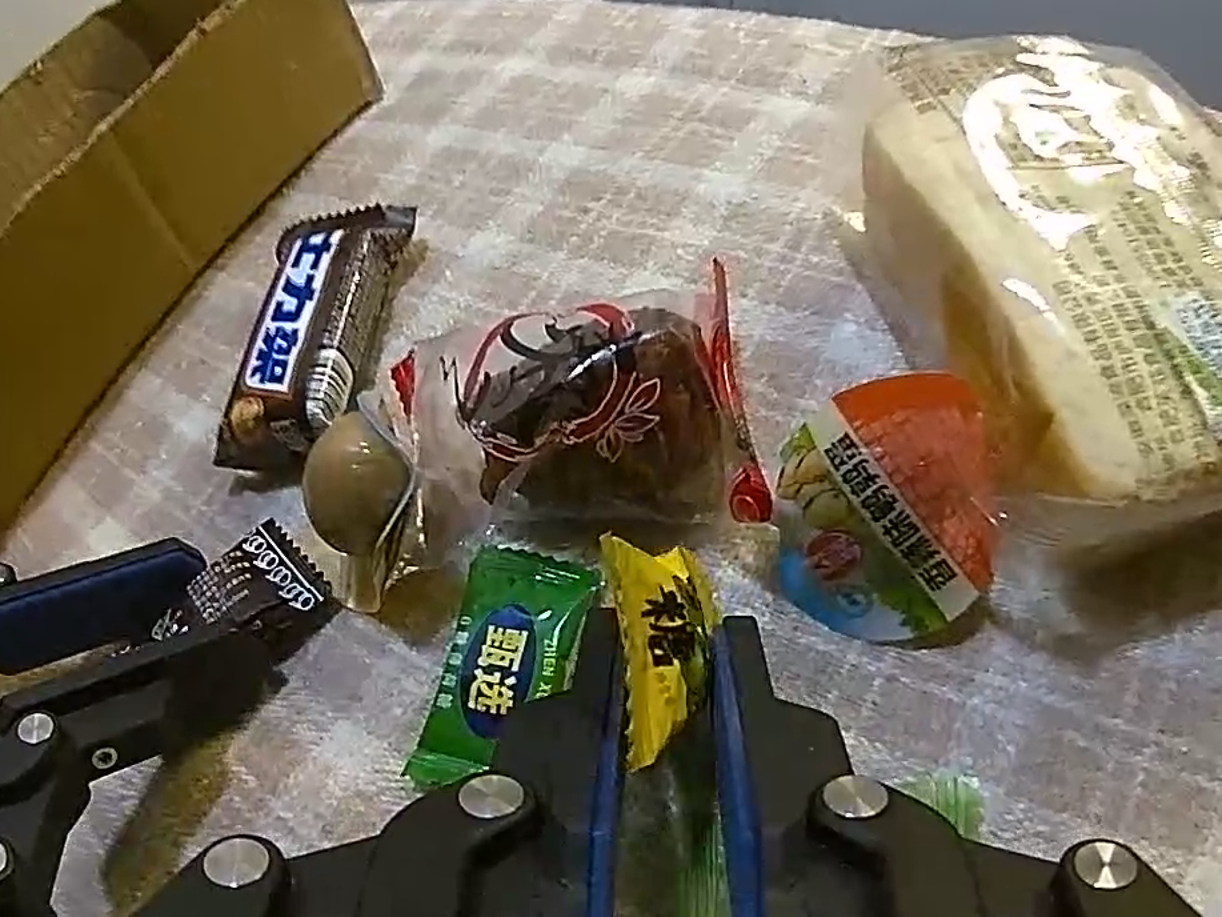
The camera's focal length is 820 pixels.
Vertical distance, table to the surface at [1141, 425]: 29 mm.
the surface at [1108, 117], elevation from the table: 34 mm.
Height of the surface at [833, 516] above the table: 16 mm.
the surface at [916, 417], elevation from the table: 23 mm.
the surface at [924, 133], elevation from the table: 32 mm.
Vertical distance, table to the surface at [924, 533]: 15 mm.
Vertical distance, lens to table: 130 mm.
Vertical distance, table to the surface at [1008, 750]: 0 mm.
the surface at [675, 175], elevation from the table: 0 mm.
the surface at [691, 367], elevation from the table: 26 mm.
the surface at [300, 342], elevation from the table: 19 mm.
